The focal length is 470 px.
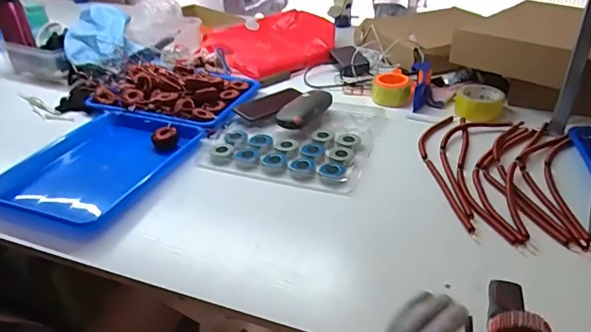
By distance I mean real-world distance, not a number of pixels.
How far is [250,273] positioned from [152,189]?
22.4 centimetres

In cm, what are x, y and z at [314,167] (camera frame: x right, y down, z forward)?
(3.3, 0.3, 82.7)

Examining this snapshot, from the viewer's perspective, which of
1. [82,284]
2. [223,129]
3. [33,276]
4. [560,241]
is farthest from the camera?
[82,284]

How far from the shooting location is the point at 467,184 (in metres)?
0.774

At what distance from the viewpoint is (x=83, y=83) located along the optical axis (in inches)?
42.84

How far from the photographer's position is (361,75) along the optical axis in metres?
1.154

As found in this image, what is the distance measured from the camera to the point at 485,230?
0.679 meters

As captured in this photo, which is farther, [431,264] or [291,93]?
[291,93]

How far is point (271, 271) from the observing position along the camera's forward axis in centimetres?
72.0

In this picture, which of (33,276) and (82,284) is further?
(82,284)

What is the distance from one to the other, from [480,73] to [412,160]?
1.265ft

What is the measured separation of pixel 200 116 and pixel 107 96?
0.254 m

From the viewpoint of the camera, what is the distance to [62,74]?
3.948ft

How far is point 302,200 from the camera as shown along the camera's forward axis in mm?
789

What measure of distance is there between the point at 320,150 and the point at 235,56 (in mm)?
498

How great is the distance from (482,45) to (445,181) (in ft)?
1.262

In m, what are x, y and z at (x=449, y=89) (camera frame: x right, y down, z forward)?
(0.351, -0.175, 1.074)

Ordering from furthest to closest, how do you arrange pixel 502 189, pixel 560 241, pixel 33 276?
pixel 33 276, pixel 502 189, pixel 560 241

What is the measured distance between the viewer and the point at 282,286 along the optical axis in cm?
71.0

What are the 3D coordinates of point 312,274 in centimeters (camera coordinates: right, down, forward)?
(2.6, 16.4, 71.8)

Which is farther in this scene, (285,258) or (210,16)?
(210,16)

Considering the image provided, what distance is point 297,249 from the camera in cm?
74.0

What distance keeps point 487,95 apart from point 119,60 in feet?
2.810
